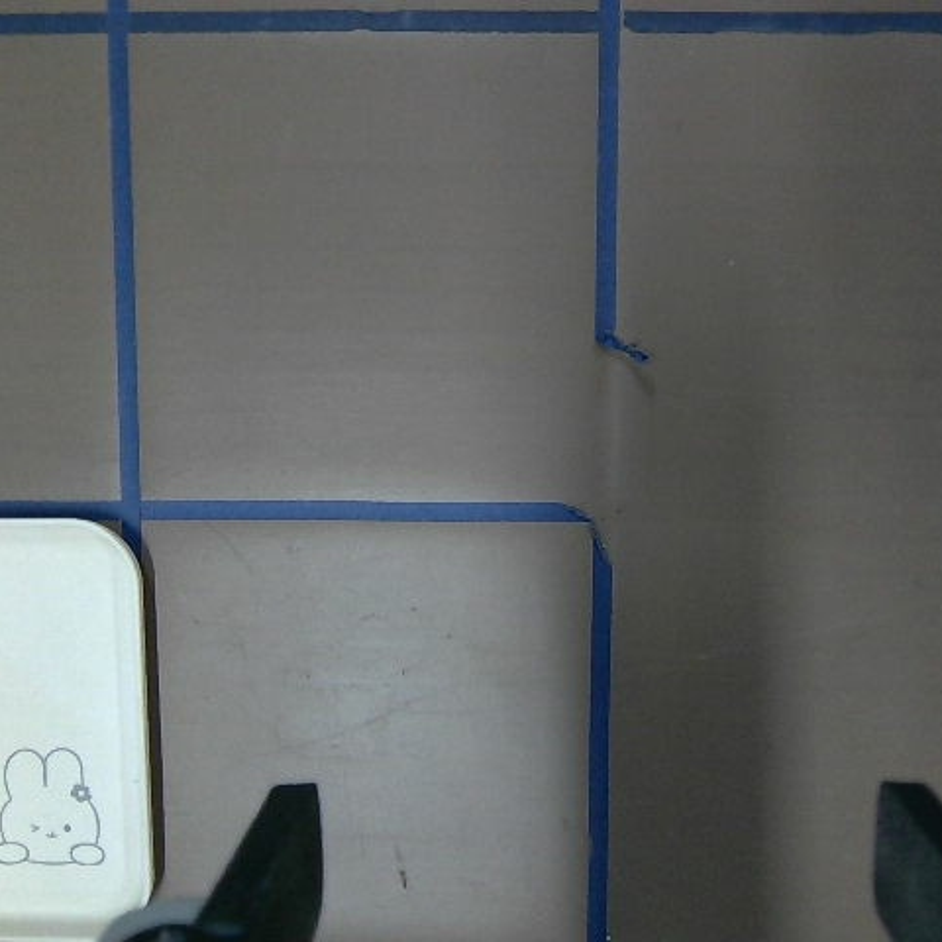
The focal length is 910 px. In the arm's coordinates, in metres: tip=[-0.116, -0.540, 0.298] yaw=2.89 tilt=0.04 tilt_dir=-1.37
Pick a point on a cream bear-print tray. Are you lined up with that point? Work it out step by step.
Cream bear-print tray: pixel (24, 623)
Where the gripper would land: (572, 545)
Gap right in the image ≈ -0.282 m
Gap up in the image ≈ -0.037 m
Image right, in the arm's axes = (cos(yaw), sin(yaw)) = (cos(2.89), sin(2.89)) = (-0.969, 0.249)
Image up, in the arm's axes = (-sin(yaw), cos(yaw)) = (-0.249, -0.969)
Move = gap right × image right + gap up × image up = -0.282 × (-0.969, 0.249) + (-0.037) × (-0.249, -0.969) = (0.282, -0.034) m
Target = tip + move = (-0.116, -0.540) + (0.282, -0.034) = (0.166, -0.574) m
Distance to move = √(0.282² + (-0.034)²) = 0.284 m
Lined up (within 0.02 m)? 0.284 ≥ 0.02, so no
